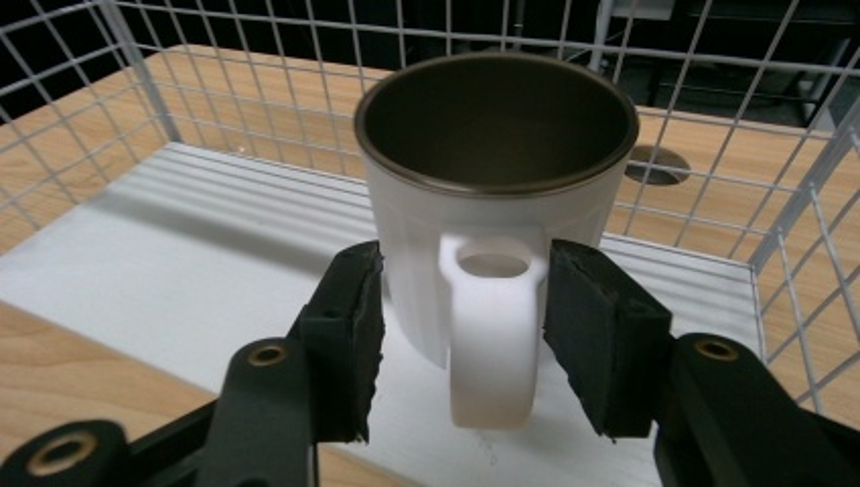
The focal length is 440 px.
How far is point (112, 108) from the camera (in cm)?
41.3
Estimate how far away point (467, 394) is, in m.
0.10
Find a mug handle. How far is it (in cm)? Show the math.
Position in the image: (491, 354)
Opposite edges: (492, 230), (492, 427)
Span in the image = 427 - 230 = 197 px
Actual span ≈ 4.7 cm
Distance from the camera = focal length * actual span / span in the image = 440 * 4.7 / 197 = 10.5 cm
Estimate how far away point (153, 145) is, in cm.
35.8
